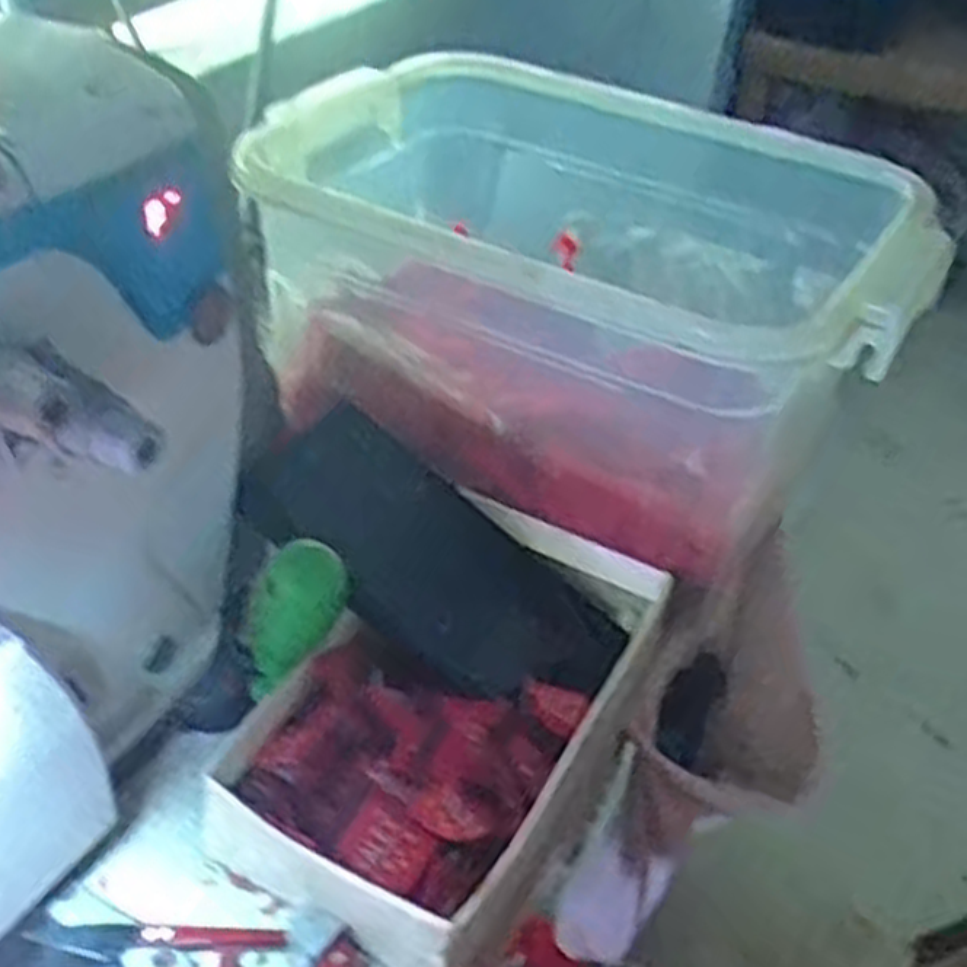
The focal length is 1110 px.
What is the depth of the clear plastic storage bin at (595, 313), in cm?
50.6
